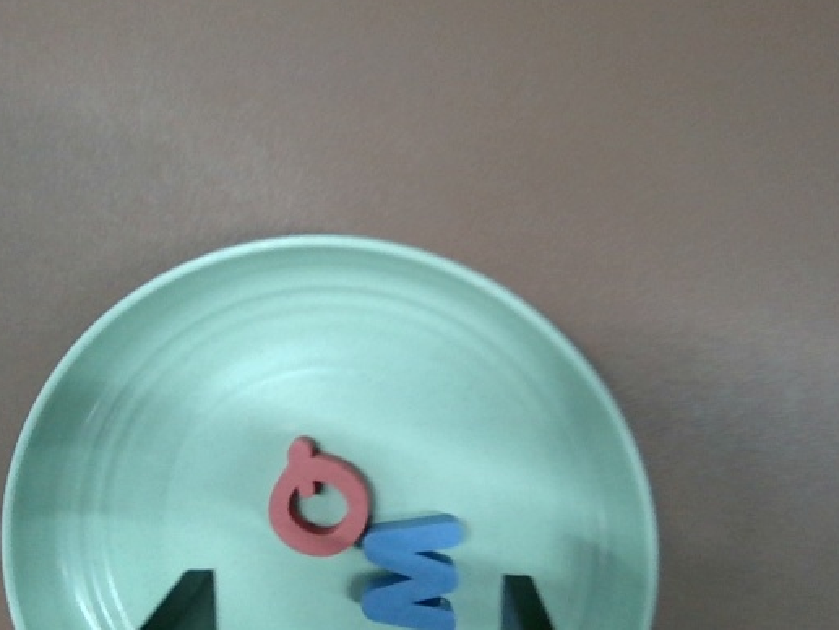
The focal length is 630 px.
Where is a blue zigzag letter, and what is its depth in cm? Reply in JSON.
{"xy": [404, 598], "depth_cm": 20.8}
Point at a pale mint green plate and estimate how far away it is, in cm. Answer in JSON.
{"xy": [383, 351], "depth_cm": 20.0}
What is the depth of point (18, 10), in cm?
19.8
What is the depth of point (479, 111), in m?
0.198
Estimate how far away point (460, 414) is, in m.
0.203
